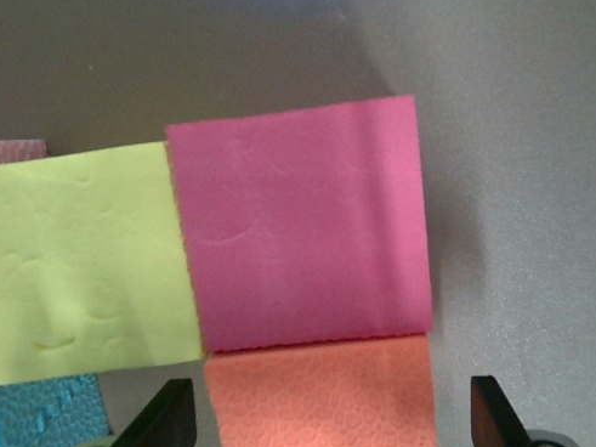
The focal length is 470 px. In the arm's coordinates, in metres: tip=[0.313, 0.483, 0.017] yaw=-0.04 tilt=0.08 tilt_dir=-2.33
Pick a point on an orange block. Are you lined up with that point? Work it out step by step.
Orange block: pixel (325, 418)
Going straight down, the gripper lands at: (333, 383)
Error right in the picture ≈ 0.002 m
Error up in the picture ≈ 0.013 m, ignoring height (the point only appears below the landing spot because of the viewpoint)
Picture right, in the arm's axes = (cos(yaw), sin(yaw)) = (cos(-0.04), sin(-0.04)) = (0.999, -0.040)
Picture up, in the arm's axes = (-sin(yaw), cos(yaw)) = (0.040, 0.999)
Move = error right × picture right + error up × picture up = 0.002 × (0.999, -0.040) + 0.013 × (0.040, 0.999) = (0.003, 0.013) m
Target = tip + move = (0.313, 0.483) + (0.003, 0.013) = (0.316, 0.496) m
Length of the move = √(0.003² + 0.013²) = 0.013 m
Lined up (within 0.02 m)? 0.013 < 0.02, so yes
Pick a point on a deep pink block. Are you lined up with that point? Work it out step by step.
Deep pink block: pixel (300, 224)
Going straight down, the gripper lands at: (333, 383)
Error right in the picture ≈ -0.003 m
Error up in the picture ≈ 0.065 m
Picture right, in the arm's axes = (cos(yaw), sin(yaw)) = (cos(-0.04), sin(-0.04)) = (0.999, -0.040)
Picture up, in the arm's axes = (-sin(yaw), cos(yaw)) = (0.040, 0.999)
Move = error right × picture right + error up × picture up = -0.003 × (0.999, -0.040) + 0.065 × (0.040, 0.999) = (0.000, 0.065) m
Target = tip + move = (0.313, 0.483) + (0.000, 0.065) = (0.313, 0.548) m
Length of the move = √(0.000² + 0.065²) = 0.065 m
Lined up (within 0.02 m)? 0.065 ≥ 0.02, so no
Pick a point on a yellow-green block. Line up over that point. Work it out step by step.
Yellow-green block: pixel (80, 265)
Going straight down, the gripper lands at: (333, 383)
Error right in the picture ≈ -0.060 m
Error up in the picture ≈ 0.054 m
Picture right, in the arm's axes = (cos(yaw), sin(yaw)) = (cos(-0.04), sin(-0.04)) = (0.999, -0.040)
Picture up, in the arm's axes = (-sin(yaw), cos(yaw)) = (0.040, 0.999)
Move = error right × picture right + error up × picture up = -0.060 × (0.999, -0.040) + 0.054 × (0.040, 0.999) = (-0.058, 0.056) m
Target = tip + move = (0.313, 0.483) + (-0.058, 0.056) = (0.255, 0.539) m
Length of the move = √((-0.058)² + 0.056²) = 0.081 m
Lined up to begin with (within 0.02 m)? 0.081 ≥ 0.02, so no
